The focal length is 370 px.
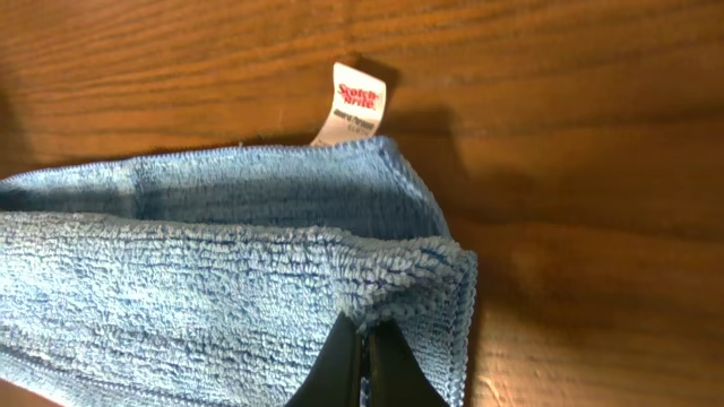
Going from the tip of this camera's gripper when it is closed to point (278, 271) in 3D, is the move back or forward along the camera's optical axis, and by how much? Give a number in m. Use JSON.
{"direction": "forward", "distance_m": 0.029}

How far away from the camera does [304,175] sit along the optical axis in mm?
135

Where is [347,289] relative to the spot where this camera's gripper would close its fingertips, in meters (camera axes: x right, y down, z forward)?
(-0.003, -0.012, 0.002)

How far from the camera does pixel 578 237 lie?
0.332 feet

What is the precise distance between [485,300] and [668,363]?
0.150 feet

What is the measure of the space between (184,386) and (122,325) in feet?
0.137

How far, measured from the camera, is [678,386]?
0.092m

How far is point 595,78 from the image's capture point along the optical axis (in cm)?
10.0

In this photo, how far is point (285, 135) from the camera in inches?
5.73

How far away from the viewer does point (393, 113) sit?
0.412 feet

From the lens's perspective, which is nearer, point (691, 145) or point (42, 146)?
point (691, 145)

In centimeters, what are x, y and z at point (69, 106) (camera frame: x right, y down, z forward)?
(-17.1, -5.6, 21.5)

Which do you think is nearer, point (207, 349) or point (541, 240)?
point (541, 240)

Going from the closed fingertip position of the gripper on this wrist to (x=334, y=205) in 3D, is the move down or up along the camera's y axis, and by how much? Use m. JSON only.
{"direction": "up", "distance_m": 0.034}

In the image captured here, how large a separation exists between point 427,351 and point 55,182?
21.8 centimetres

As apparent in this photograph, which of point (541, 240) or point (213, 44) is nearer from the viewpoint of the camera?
point (541, 240)

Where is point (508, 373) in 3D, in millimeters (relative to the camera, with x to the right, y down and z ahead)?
(45, 52, 109)

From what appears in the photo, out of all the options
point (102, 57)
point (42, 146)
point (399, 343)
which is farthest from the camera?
point (42, 146)

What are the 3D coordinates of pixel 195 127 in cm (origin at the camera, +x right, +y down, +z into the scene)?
(-7.5, -3.4, 16.8)

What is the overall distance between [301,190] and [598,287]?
0.323ft

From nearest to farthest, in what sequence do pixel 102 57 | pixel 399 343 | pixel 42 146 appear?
pixel 399 343 < pixel 102 57 < pixel 42 146

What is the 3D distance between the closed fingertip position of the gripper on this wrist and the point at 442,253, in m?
0.031

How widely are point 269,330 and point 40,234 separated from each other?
5.31 inches

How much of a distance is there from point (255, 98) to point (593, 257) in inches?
5.23

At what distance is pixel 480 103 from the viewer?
0.371 ft

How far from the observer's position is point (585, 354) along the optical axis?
0.101 meters

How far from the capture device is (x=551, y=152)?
0.343 ft
